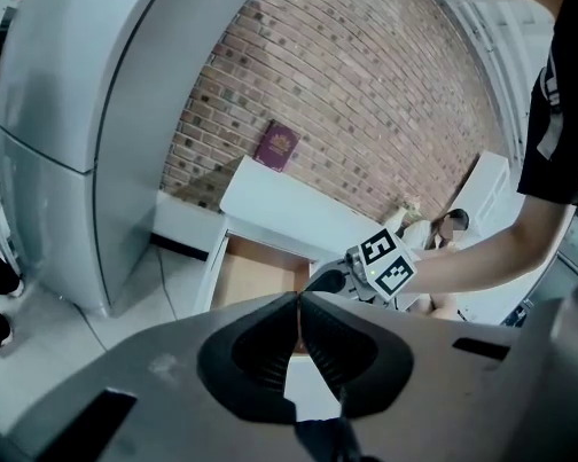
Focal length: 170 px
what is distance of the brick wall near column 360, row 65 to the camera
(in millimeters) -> 638
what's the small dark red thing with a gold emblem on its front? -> it looks like a passport.
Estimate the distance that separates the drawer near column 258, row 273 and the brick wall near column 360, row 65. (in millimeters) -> 1130
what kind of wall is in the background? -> a brick wall
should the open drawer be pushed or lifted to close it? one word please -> pushed
